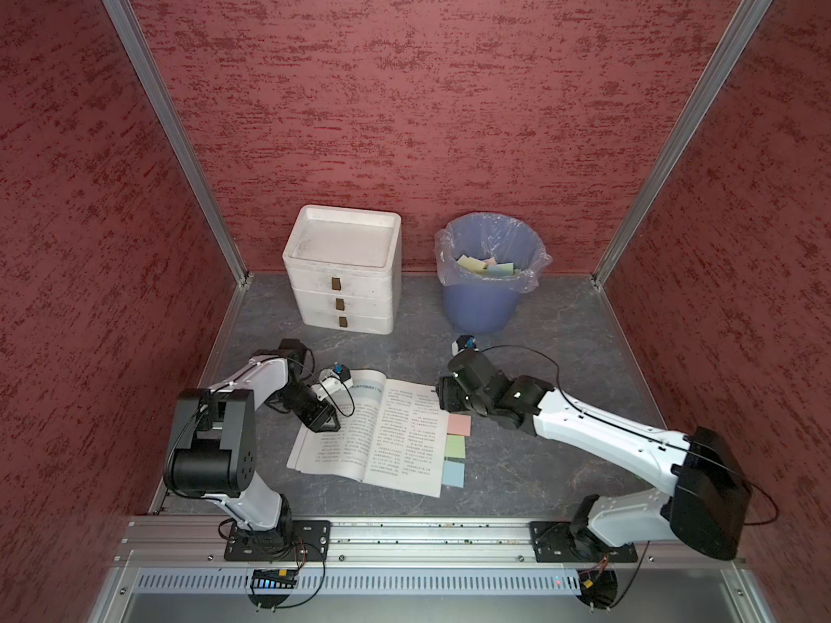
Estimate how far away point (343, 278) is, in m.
0.920
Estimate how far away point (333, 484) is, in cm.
82.6
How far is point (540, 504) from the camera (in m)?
0.804
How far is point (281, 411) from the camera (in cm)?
79.0
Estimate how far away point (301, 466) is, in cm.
84.7
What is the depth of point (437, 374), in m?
0.999
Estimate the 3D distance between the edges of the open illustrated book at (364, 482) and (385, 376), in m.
0.254
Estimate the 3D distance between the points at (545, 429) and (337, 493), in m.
0.493
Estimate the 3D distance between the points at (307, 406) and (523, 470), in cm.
50.2
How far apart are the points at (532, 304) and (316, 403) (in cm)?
71.9
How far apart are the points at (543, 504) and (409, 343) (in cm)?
49.5
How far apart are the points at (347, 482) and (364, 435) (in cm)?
10.2
